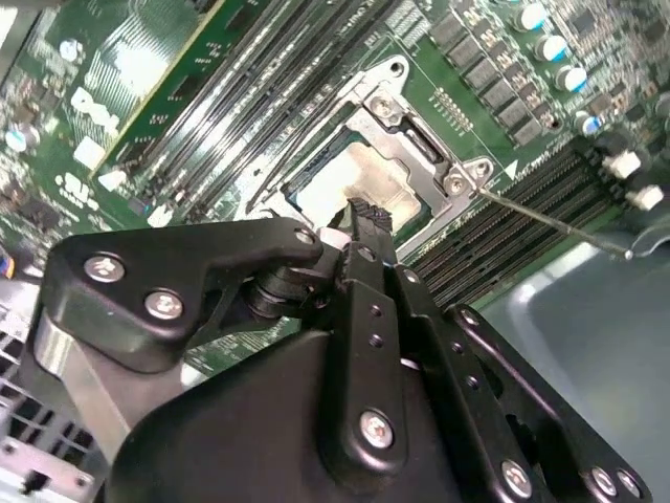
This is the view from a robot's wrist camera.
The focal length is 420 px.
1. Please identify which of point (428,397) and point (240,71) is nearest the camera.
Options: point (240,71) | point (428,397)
point (428,397)
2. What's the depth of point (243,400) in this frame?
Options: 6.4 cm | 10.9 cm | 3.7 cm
6.4 cm
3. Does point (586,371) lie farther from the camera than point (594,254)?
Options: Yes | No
No
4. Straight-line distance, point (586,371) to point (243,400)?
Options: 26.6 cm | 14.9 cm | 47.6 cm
14.9 cm
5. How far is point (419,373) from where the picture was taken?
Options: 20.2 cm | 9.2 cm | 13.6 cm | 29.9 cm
9.2 cm
